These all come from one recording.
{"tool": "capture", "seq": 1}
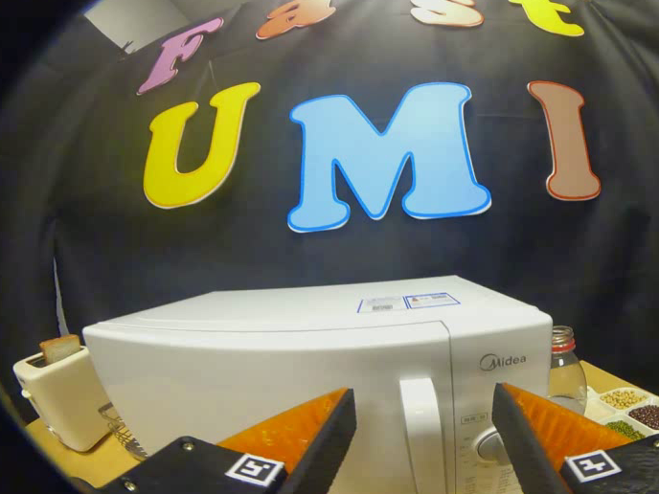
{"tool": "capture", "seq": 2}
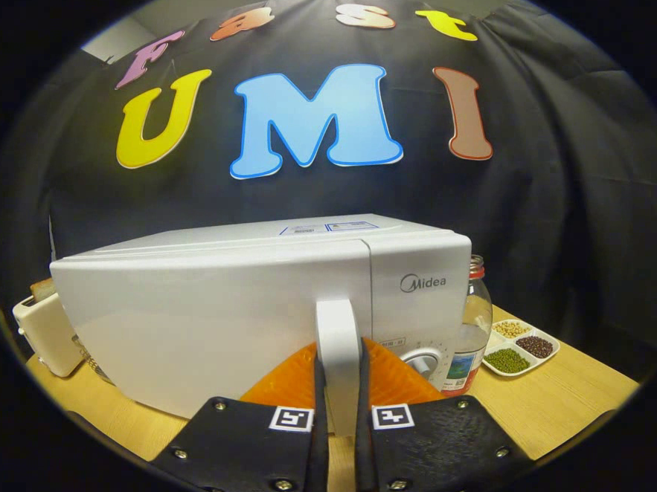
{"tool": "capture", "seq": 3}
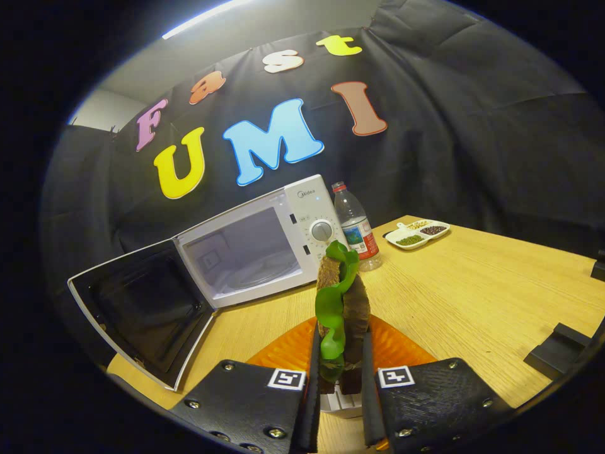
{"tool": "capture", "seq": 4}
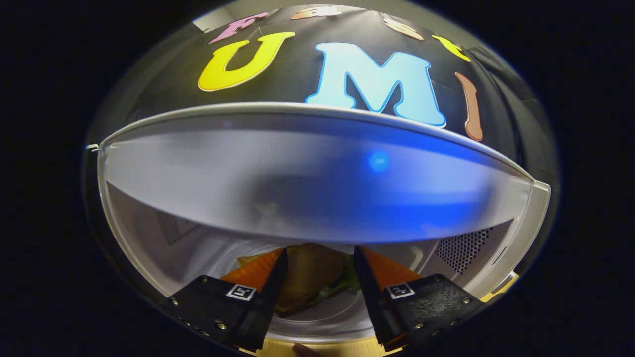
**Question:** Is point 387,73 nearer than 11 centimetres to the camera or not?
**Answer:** no

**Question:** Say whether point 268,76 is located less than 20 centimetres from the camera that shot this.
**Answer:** no

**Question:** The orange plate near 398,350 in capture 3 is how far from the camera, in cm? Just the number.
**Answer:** 7.4

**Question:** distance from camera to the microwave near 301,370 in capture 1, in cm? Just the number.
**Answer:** 18.4

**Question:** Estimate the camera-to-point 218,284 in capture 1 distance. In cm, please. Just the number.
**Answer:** 57.2

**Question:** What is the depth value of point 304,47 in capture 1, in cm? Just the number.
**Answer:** 59.5

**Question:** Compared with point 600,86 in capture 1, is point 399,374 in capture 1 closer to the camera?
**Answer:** yes

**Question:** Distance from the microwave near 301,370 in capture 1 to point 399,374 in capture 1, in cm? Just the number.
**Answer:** 6.2

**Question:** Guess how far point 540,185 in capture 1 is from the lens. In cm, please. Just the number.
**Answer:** 44.9

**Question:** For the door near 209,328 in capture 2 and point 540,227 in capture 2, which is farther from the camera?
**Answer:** point 540,227 in capture 2

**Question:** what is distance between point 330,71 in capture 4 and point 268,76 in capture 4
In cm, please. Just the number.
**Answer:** 15.1

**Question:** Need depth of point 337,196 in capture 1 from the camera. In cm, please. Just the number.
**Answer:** 52.2

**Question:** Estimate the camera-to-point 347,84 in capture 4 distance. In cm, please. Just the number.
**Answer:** 29.6

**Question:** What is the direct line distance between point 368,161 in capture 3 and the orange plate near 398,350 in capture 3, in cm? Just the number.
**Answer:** 72.6

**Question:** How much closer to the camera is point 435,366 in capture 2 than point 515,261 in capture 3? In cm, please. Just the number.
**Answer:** 4.1

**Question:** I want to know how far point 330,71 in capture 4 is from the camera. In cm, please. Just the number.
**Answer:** 29.1

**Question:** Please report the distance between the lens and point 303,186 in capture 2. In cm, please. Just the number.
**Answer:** 44.7

